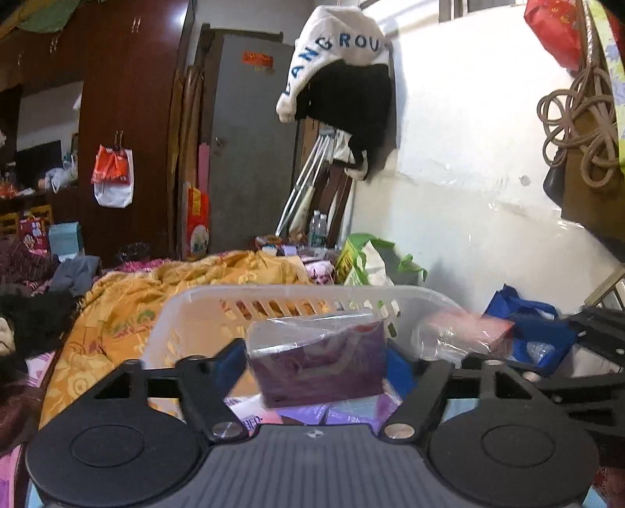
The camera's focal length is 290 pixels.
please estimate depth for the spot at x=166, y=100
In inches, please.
around 65.0 inches
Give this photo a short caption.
Gripper holding a packet in a cluttered bedroom
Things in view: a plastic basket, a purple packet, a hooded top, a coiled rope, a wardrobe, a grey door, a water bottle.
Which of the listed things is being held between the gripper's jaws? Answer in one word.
Packet
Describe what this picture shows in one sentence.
A black gripper holds a purple, plastic-wrapped packet in front of a pale plastic basket, in a cluttered room with an orange patterned cloth, a dark wardrobe, a grey door and a black and white top hanging up.
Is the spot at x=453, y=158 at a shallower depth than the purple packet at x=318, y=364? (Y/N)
N
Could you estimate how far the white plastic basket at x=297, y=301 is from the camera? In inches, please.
around 11.4 inches
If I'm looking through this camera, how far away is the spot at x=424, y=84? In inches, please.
around 35.3 inches
